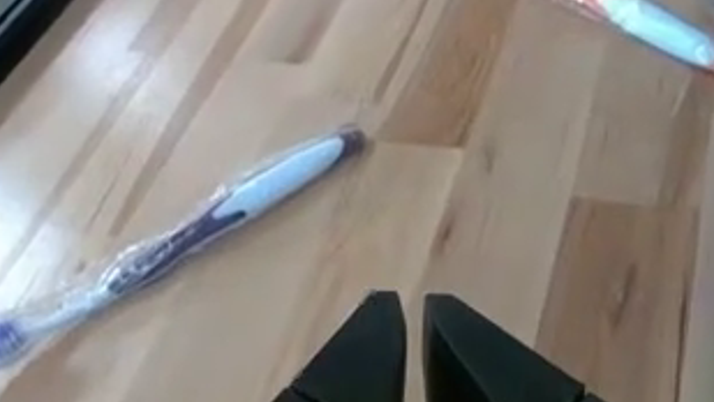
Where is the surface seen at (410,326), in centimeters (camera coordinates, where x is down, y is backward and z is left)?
(4.3, -25.6, -1.8)

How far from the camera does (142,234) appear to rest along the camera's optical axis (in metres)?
0.318

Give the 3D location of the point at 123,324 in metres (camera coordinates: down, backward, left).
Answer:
(0.048, -0.289, 0.091)

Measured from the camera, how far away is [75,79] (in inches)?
16.07

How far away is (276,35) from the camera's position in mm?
388

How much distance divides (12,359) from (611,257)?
8.86 inches

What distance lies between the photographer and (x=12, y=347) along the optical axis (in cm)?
28.0

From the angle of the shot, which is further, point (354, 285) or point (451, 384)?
point (354, 285)

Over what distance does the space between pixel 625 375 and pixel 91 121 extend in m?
0.281

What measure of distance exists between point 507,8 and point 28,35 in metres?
0.278

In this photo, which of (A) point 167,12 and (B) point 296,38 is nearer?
(B) point 296,38

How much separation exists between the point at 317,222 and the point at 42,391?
12.2cm

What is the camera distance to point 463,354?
0.274 ft

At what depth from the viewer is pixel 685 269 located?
0.806ft

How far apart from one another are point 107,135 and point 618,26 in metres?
0.245

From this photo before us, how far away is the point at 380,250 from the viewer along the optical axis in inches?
11.08

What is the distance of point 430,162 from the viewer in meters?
0.304

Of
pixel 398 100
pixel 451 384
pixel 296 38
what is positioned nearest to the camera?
pixel 451 384

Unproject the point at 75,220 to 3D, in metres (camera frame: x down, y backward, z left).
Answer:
(0.009, -0.334, 0.127)

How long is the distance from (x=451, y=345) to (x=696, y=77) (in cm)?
25.4

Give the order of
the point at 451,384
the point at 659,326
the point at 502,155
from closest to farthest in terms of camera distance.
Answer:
the point at 451,384 → the point at 659,326 → the point at 502,155

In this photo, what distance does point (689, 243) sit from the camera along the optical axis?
252 millimetres

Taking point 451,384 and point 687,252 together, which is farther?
point 687,252
